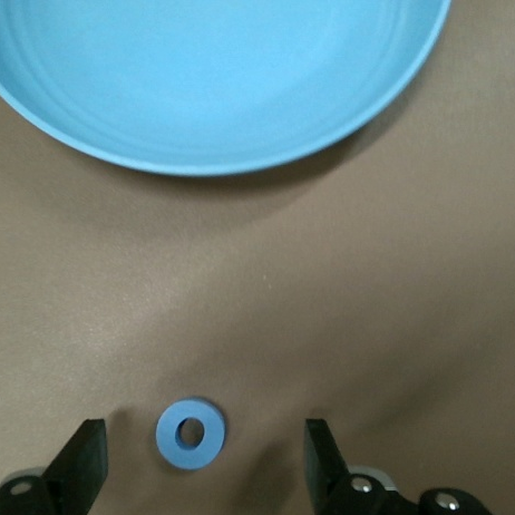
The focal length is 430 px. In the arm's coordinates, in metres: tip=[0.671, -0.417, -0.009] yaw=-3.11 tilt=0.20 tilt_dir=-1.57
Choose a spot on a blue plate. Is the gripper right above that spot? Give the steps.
Blue plate: at (197, 88)
Spot straight below the gripper: (204, 435)
Gap right in the image: about -0.002 m
Gap up in the image: about 0.141 m
Image right, in the arm's axes = (cos(yaw), sin(yaw)) = (cos(-3.11), sin(-3.11)) = (-1.000, -0.032)
Image up, in the arm's axes = (-sin(yaw), cos(yaw)) = (0.032, -1.000)
Move = gap right * image right + gap up * image up = -0.002 * (-1.000, -0.032) + 0.141 * (0.032, -1.000) = (0.007, -0.141) m
Target = tip + move = (0.671, -0.417) + (0.007, -0.141) = (0.678, -0.558) m
Distance to move = sqrt(0.007^2 + (-0.141)^2) = 0.141 m
Lined up (within 0.02 m)? 0.141 >= 0.02, so no
